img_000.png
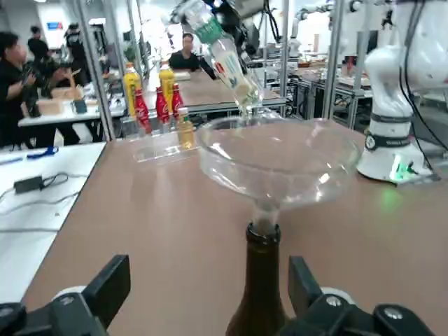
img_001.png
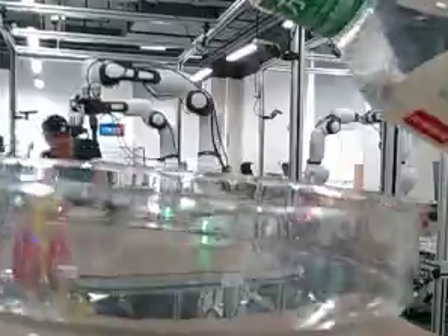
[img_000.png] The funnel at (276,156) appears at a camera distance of 22.6 centimetres.
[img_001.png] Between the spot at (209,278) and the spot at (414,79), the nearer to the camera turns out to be the spot at (209,278).
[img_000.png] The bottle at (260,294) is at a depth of 25.2 centimetres.
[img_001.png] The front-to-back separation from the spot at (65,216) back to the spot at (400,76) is 9.5 centimetres.
